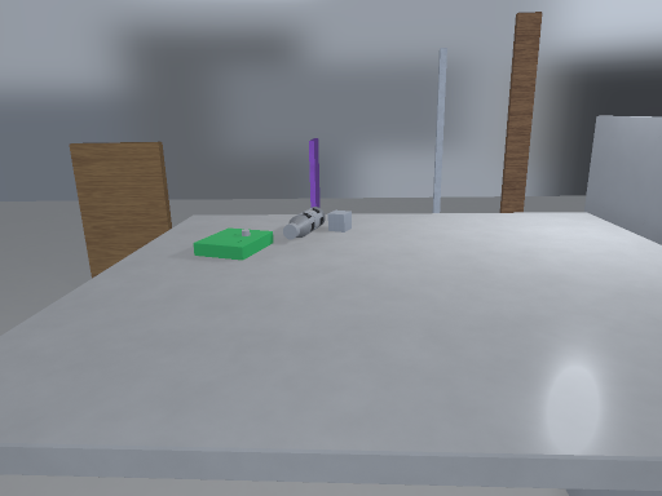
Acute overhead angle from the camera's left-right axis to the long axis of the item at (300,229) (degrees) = 71
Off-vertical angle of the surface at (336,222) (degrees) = 0
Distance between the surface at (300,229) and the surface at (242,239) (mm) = 122
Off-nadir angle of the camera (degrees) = 74
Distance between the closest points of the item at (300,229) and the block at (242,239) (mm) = 19
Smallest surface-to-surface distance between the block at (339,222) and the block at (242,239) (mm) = 139
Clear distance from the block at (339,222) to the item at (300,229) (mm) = 16
